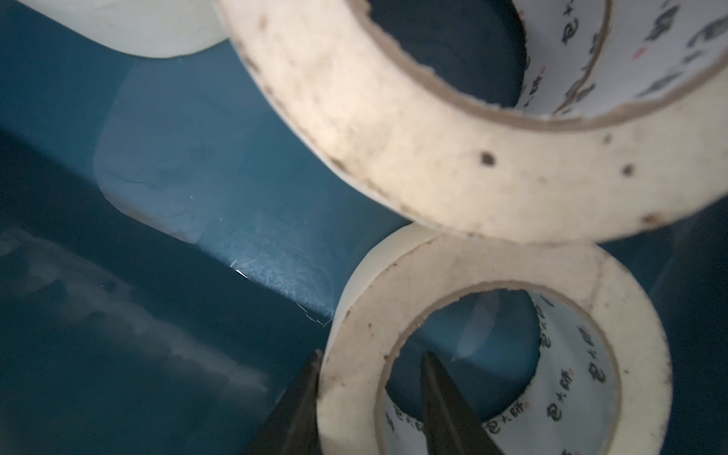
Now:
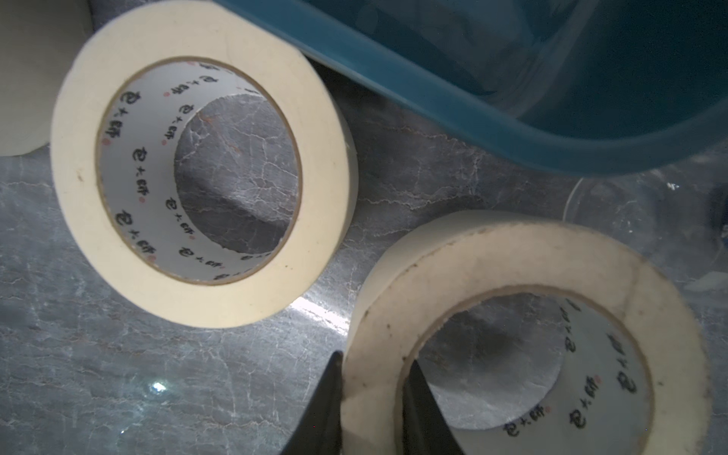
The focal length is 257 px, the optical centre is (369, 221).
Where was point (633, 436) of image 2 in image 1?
moved
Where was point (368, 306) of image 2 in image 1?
moved
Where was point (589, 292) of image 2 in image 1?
moved
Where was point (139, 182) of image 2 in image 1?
out of view
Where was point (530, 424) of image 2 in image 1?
moved
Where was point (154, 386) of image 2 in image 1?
out of view
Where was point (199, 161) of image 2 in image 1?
out of view
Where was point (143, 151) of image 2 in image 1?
out of view
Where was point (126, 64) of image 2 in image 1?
out of view
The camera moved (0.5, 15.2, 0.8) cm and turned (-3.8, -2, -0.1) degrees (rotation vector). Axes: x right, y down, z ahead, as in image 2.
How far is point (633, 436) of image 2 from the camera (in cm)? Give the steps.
In image 1: it moved, so can't triangulate
Estimated depth ≈ 8.6 cm
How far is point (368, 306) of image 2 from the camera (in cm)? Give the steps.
In image 1: it moved, so can't triangulate
Estimated depth ≈ 7.9 cm
